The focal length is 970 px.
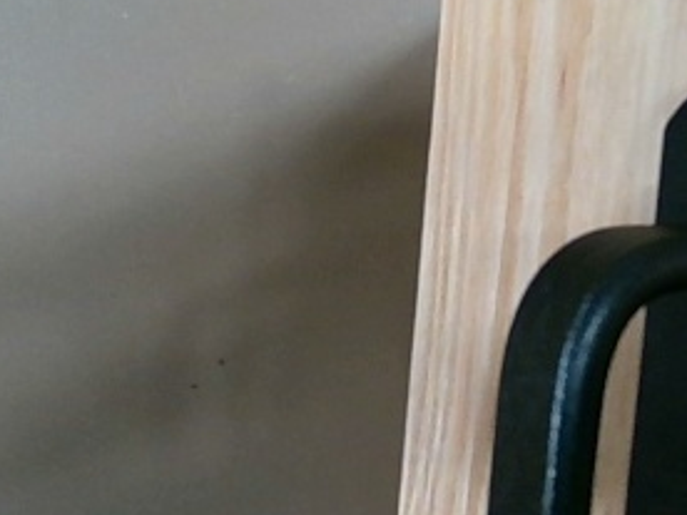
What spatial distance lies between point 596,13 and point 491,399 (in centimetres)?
7.2

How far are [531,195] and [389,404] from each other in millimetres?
233

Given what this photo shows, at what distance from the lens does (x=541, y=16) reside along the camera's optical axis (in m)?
0.179

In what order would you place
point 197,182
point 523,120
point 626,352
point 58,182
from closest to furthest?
point 626,352 < point 523,120 < point 58,182 < point 197,182

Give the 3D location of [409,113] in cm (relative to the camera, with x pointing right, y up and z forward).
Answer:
(2.5, 5.6, 38.2)

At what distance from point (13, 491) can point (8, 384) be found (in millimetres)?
40

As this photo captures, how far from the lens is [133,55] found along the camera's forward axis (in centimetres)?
33.1

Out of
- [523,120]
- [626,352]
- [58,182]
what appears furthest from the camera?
[58,182]

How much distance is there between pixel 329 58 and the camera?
363mm

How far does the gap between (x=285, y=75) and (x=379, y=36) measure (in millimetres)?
42

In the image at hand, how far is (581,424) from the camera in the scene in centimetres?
12.0

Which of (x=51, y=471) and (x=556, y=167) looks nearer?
(x=556, y=167)

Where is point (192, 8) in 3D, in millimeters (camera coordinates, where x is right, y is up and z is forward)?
(-53, 87, 337)

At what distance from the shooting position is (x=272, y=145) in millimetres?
359

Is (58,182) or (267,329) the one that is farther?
(267,329)

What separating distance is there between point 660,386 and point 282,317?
23.6cm

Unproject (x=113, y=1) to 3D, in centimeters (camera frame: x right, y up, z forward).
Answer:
(-7.8, 8.6, 32.4)

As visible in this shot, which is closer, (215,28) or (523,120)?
(523,120)

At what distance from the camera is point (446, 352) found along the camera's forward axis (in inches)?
7.81

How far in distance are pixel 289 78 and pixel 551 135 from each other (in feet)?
0.642

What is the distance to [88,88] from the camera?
326 mm

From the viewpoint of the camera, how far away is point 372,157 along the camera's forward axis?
378mm

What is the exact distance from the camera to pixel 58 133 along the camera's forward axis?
32.3cm
